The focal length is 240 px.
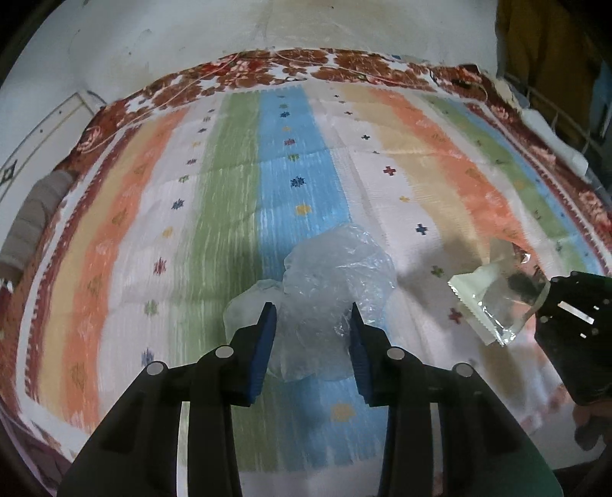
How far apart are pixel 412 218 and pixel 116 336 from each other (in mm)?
408

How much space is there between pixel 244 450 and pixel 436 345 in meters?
0.209

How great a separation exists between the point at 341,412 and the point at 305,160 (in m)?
0.348

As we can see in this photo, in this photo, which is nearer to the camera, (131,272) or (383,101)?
(131,272)

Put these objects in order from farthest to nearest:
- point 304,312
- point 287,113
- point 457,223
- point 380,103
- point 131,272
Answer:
point 380,103
point 287,113
point 457,223
point 131,272
point 304,312

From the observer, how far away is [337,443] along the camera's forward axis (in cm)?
15.2

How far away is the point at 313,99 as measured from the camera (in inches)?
19.96

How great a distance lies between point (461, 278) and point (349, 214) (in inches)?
6.89

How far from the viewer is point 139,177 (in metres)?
0.371

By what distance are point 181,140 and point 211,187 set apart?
0.739 feet

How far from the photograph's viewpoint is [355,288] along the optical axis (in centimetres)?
12.7

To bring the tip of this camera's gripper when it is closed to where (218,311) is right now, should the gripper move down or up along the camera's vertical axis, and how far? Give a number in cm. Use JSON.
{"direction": "down", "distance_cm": 2.6}

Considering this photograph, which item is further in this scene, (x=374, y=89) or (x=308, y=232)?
(x=374, y=89)

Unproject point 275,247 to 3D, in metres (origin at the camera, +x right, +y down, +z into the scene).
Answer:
(-0.039, -0.006, 0.270)

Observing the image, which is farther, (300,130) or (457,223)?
(300,130)

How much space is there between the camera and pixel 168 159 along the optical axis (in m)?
0.394

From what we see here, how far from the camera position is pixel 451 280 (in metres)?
0.148

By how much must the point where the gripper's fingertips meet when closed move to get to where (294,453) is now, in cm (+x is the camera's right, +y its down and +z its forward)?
(-1.3, 13.8, 1.7)

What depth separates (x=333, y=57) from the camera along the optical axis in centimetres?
67.5

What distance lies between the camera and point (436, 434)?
142mm

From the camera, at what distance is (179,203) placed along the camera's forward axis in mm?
319

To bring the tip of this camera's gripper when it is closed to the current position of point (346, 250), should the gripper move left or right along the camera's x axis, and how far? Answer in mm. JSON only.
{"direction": "right", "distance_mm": 21}

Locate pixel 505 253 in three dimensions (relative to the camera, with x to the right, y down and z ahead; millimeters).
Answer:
(167, 0, 149)

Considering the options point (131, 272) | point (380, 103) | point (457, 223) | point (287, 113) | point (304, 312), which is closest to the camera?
point (304, 312)

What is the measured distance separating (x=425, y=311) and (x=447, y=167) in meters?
0.295

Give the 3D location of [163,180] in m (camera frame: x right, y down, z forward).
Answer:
(-0.268, -0.133, 0.356)

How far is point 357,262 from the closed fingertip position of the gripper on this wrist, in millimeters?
40
